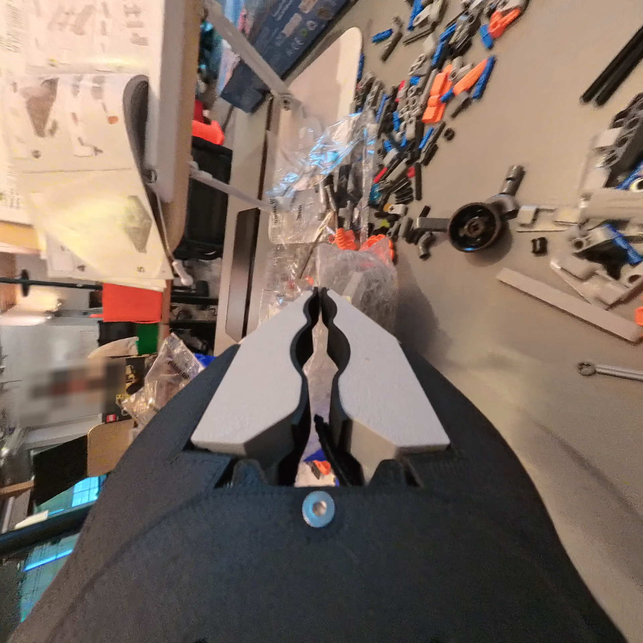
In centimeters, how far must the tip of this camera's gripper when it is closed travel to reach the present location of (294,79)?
41.1

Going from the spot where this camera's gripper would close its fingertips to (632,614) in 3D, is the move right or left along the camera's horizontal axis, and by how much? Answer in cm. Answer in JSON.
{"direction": "right", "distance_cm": 15.1}

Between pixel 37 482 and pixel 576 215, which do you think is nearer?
pixel 576 215

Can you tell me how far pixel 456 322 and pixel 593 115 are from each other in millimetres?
133

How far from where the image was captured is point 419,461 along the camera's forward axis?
60 mm

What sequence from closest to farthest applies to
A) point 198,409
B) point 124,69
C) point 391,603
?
point 391,603
point 198,409
point 124,69

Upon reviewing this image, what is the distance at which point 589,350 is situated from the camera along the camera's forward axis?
0.475 feet

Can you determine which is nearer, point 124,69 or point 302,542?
point 302,542

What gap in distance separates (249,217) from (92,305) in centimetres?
553.9

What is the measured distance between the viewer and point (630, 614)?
0.432 ft

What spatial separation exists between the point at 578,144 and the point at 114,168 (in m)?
0.318

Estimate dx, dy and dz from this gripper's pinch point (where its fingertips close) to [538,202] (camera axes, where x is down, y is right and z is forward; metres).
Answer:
(-0.057, 0.131, 0.012)

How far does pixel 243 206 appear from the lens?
1.743ft

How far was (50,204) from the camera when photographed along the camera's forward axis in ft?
0.800

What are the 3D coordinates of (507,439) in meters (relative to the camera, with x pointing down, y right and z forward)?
(0.076, 0.120, 0.174)

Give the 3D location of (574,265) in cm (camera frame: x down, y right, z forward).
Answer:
(-3.0, 13.5, 14.4)

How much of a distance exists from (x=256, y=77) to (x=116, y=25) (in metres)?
0.259

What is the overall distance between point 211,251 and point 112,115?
1.225 metres

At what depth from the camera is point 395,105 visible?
24.6 centimetres

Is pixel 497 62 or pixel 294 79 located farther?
pixel 294 79

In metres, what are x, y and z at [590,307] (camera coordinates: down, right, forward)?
(-0.007, 0.139, 0.139)

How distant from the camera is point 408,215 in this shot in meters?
0.235

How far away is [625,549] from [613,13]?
27.3cm

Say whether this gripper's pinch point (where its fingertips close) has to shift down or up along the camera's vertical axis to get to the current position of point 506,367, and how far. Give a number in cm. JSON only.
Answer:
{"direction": "down", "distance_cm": 4.6}

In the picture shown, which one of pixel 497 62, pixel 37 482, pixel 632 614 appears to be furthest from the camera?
pixel 37 482

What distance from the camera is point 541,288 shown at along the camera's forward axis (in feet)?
0.510

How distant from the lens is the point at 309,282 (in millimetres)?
340
